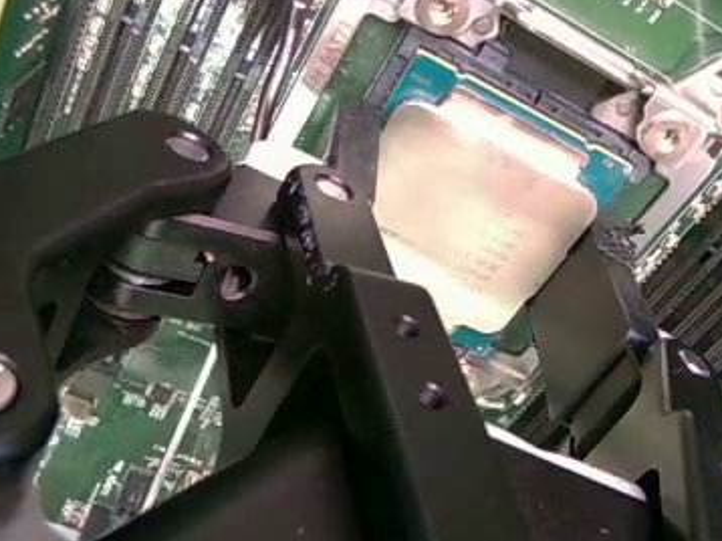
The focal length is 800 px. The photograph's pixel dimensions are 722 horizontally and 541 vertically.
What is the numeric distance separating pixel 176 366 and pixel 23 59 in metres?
0.08

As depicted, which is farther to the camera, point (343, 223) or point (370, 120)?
point (370, 120)

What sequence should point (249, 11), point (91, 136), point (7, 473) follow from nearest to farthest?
point (7, 473)
point (91, 136)
point (249, 11)

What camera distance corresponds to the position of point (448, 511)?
0.07 m

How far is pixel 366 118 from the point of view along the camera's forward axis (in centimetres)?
13.6

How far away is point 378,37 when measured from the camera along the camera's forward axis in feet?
0.44

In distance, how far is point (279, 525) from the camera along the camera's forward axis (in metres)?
0.07

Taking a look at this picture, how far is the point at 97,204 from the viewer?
0.287ft

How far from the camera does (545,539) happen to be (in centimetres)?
7.8

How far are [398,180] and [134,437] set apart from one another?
104 mm

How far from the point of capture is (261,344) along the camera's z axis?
110mm

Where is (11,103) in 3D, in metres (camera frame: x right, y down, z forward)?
(-0.055, -0.026, 0.128)

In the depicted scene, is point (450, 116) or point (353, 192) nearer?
point (353, 192)

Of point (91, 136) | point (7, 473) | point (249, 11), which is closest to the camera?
point (7, 473)

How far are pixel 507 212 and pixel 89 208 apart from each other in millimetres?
80

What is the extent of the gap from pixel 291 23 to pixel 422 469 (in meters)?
0.09

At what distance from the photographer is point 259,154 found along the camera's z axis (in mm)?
125

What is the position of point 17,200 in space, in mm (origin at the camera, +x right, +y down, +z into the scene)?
(-34, -7, 82)

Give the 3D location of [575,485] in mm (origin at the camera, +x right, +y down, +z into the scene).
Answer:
(24, 24, 88)

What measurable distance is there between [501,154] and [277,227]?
47 millimetres

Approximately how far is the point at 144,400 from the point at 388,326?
4.96 inches

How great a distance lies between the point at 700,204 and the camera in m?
0.15

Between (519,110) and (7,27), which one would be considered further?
(519,110)
